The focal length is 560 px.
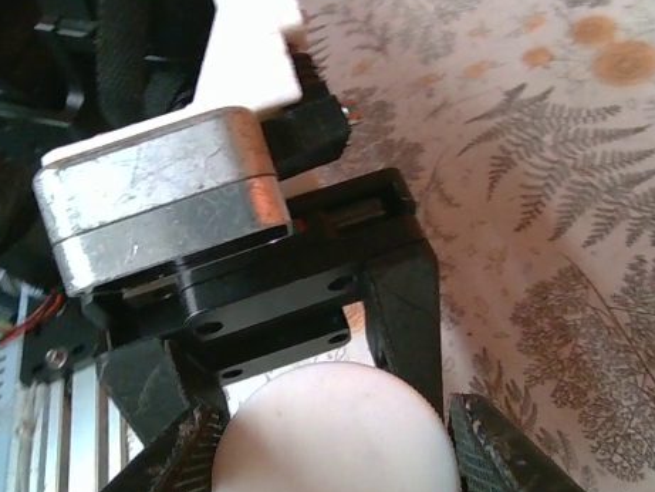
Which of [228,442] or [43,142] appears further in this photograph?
[43,142]

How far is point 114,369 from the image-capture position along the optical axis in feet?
0.468

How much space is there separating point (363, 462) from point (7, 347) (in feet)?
1.396

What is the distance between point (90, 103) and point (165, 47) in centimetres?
5.2

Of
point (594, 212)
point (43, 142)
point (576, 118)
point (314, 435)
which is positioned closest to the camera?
point (314, 435)

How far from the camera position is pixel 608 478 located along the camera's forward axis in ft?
0.795

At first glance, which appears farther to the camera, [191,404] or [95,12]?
[95,12]

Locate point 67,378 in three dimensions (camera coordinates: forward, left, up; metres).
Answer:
(0.388, 0.184, -0.094)

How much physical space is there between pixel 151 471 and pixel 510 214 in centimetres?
29.6

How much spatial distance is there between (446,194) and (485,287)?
0.072 metres

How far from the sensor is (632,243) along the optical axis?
293mm

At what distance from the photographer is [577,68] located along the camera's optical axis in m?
0.368

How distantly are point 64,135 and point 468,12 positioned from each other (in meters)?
0.346

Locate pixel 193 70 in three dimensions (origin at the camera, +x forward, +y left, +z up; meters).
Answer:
(0.175, 0.042, 0.056)

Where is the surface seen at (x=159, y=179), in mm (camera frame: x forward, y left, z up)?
(93, 28, 11)

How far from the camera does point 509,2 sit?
0.426 metres

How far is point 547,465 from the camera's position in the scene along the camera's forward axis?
6.7 centimetres

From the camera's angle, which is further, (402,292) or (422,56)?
(422,56)

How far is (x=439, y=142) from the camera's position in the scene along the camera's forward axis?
0.378 metres

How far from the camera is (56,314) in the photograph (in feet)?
1.351

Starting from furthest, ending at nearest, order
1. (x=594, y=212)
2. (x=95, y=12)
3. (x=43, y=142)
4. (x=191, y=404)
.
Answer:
1. (x=594, y=212)
2. (x=43, y=142)
3. (x=95, y=12)
4. (x=191, y=404)

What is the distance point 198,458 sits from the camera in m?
0.085

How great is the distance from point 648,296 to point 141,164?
0.268m
